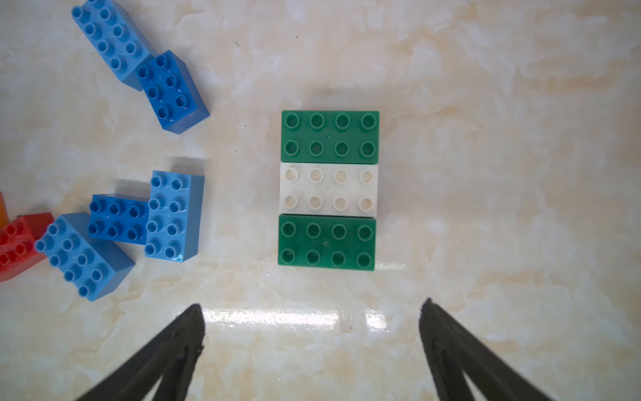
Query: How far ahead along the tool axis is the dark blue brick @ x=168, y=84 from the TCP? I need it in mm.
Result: Roughly 120 mm.
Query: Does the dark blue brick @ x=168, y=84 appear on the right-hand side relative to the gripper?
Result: No.
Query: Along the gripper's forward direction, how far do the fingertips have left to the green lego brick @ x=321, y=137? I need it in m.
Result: Roughly 0.083 m.
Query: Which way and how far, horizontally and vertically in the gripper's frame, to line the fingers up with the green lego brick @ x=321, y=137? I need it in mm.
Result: Right 4 mm, then up 54 mm.
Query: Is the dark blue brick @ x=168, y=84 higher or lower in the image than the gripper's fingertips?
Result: Higher.
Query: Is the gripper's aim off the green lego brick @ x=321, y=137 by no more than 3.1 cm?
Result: No.
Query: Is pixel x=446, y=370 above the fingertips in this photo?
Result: No.
